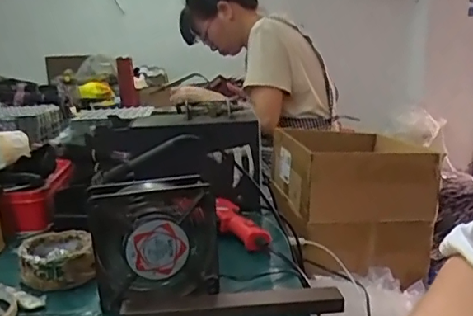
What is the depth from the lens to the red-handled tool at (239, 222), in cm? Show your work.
Opposite edges: (215, 199), (269, 244)
Real size parallel to the image plane ≈ 9.4 cm
Size in pixels = √((269 − 215)² + (244 − 199)²) = 70 px
Focal length ≈ 520 px
Depth = focal length × real size / size in pixels = 520 × 9.4 / 70 = 69.8 cm
